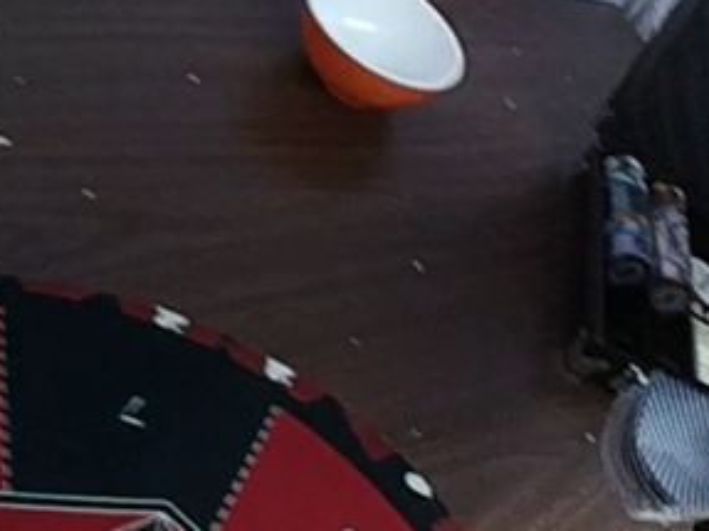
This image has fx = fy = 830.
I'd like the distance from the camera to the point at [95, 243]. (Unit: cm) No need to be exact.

Looks like 40 cm.

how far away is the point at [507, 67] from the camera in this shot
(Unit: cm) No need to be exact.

The camera is 69 cm from the point at [507, 67].

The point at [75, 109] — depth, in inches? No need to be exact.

Estimated at 17 in.

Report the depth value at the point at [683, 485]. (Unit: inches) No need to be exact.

Depth: 12 in.

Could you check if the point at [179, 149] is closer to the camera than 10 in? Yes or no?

no

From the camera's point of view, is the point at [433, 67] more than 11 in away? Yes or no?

yes

